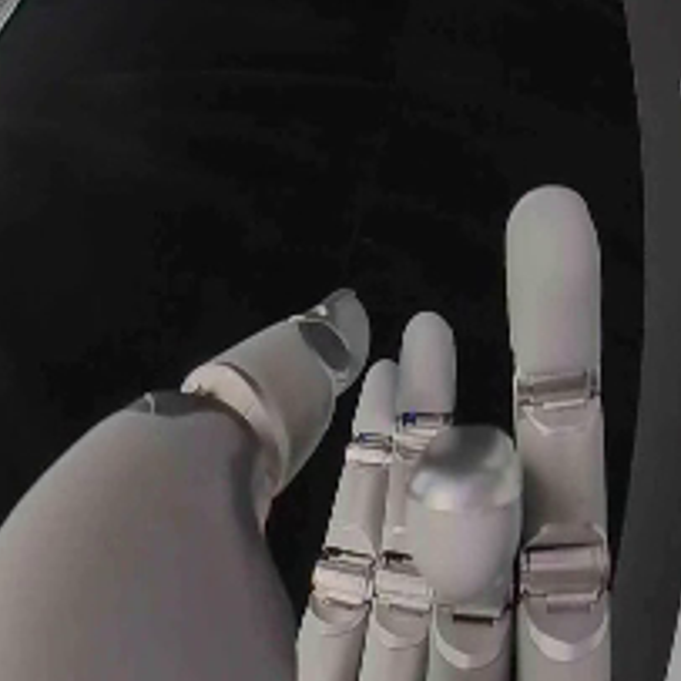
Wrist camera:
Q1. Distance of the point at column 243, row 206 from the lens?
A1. 676 mm

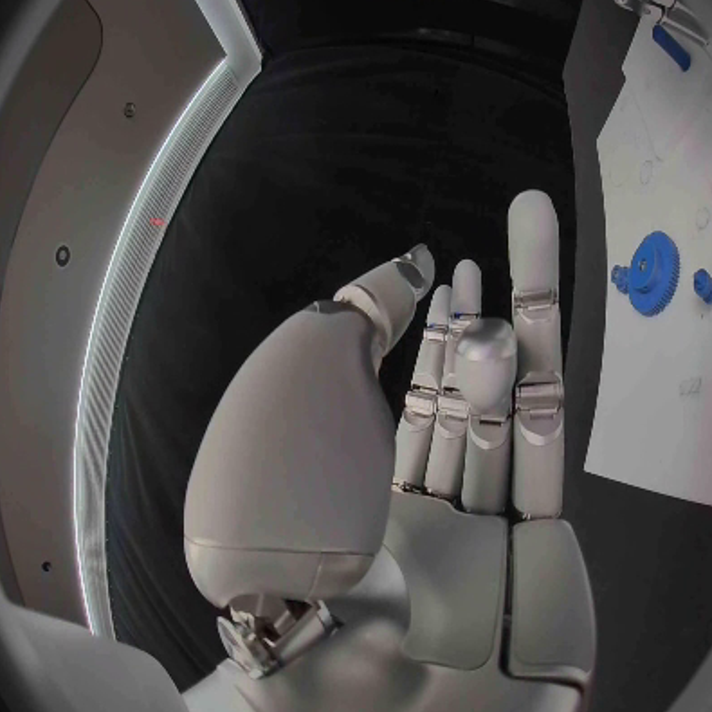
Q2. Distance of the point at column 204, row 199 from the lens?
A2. 965 mm

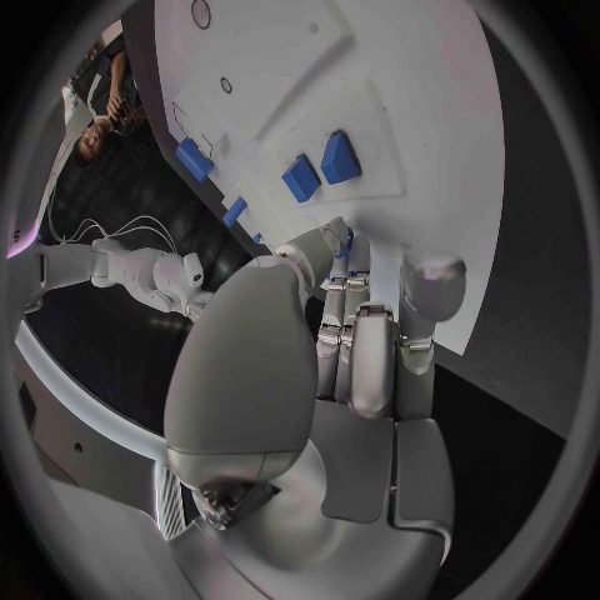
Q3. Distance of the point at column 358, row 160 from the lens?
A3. 79 mm

